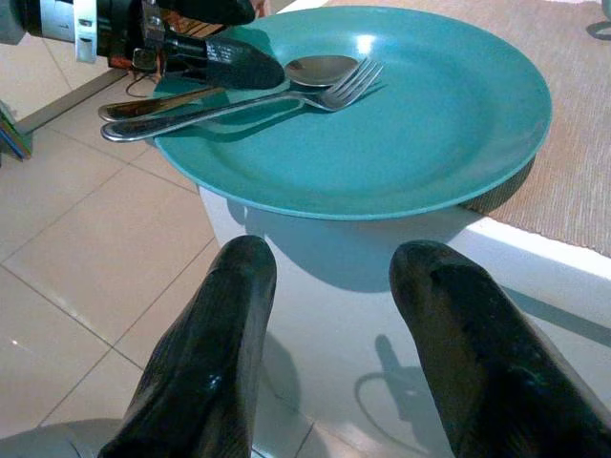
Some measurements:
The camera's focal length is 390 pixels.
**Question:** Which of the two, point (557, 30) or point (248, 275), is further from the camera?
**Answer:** Point (557, 30)

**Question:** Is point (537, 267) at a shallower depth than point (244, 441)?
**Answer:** No

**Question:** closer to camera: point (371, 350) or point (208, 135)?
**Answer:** Point (208, 135)

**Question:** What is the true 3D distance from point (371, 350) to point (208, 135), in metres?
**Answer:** Roughly 0.292 m

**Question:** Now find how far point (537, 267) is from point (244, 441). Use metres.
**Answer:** Roughly 0.175 m

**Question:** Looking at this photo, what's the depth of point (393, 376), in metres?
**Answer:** Roughly 0.427 m

